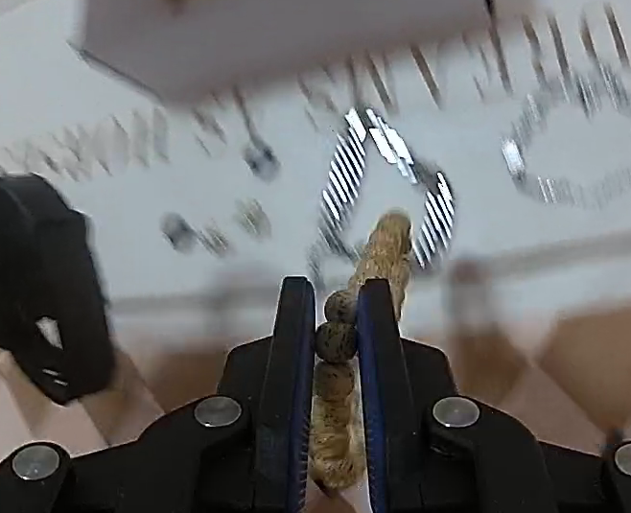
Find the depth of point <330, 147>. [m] Roughly 0.265 m.
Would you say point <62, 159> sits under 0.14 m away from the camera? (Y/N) N.
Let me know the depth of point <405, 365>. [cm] Roughly 9.1 cm.
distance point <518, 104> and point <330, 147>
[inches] Roughly 3.4 in.
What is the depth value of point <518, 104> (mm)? Roughly 234 mm.
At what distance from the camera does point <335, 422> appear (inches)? Roughly 5.2 in.
